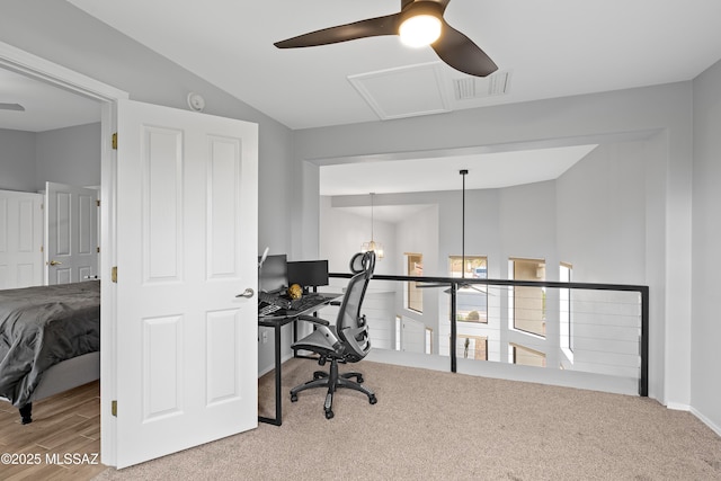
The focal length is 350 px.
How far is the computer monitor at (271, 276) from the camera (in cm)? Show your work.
Edges: (273, 254), (273, 292)
Physical size ~ 34.2 cm
Size in pixels = 292 - 254 = 38 px
Distance = focal length * physical size / size in pixels = 350 * 34.2 / 38 = 315.0 cm
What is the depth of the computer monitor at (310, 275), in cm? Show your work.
Edges: (287, 275), (328, 273)
Physical size ~ 41.9 cm
Size in pixels = sqrt((328 - 287)**2 + (275 - 273)**2) = 41 px
Distance = focal length * physical size / size in pixels = 350 * 41.9 / 41 = 357.7 cm
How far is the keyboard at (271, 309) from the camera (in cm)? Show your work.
Edges: (258, 313), (281, 307)
Physical size ~ 17.6 cm
Size in pixels = sqrt((281 - 258)**2 + (313 - 307)**2) = 24 px
Distance = focal length * physical size / size in pixels = 350 * 17.6 / 24 = 256.7 cm
